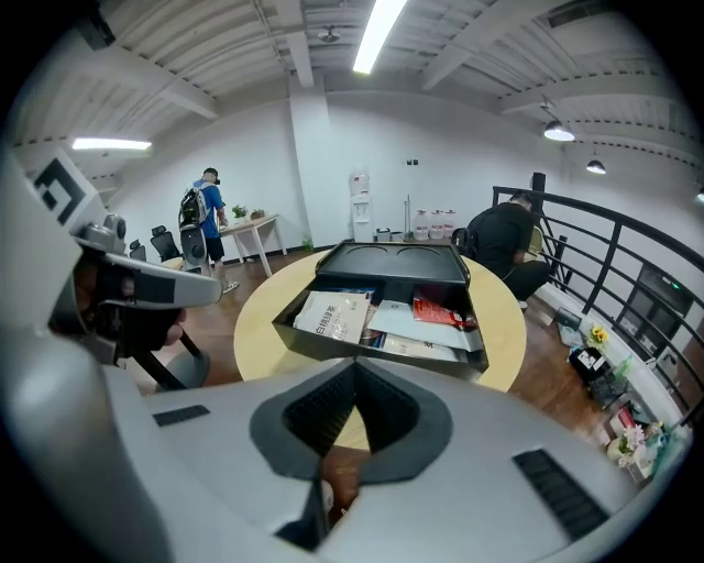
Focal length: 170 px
(1) how far past the spot at (204, 317) is the spot at (232, 221), depth-wise
Tell me briefly.
Solution: 1.06 m more distance.
(2) Say the depth of the spot at (377, 223). Tell me briefly.
Solution: Somewhere near 2.80 m.
(3) Is the spot at (414, 201) nearer the camera than the spot at (303, 168) is?
Solution: No
(4) From where this photo was taken, how far away is the spot at (460, 208)? Tell me briefly.
Solution: Estimated at 2.73 m.
(5) If I'm looking through this camera, how far away is the spot at (276, 184)? Tell me briefly.
Solution: Depth: 2.38 m.
